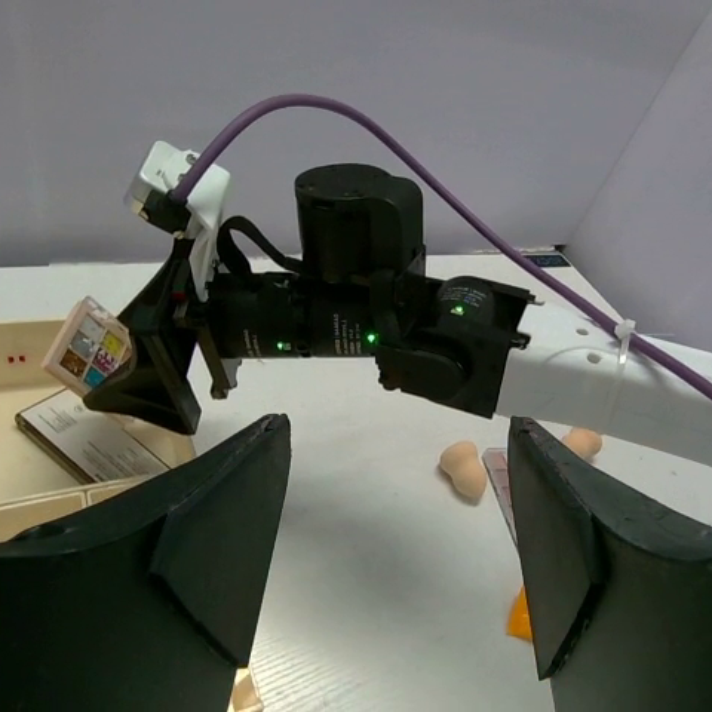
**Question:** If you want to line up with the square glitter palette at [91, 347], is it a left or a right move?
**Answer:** left

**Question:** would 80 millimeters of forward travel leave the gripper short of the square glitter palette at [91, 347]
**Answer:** Yes.

